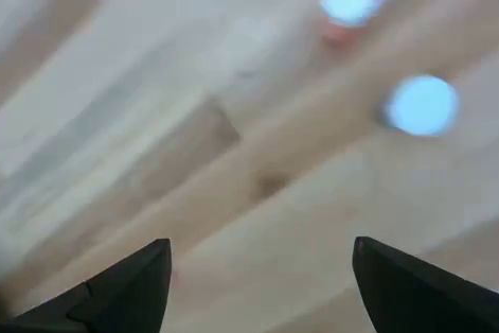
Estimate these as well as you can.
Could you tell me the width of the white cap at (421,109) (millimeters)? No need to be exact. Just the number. 30
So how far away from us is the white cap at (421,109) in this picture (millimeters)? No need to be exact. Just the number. 161
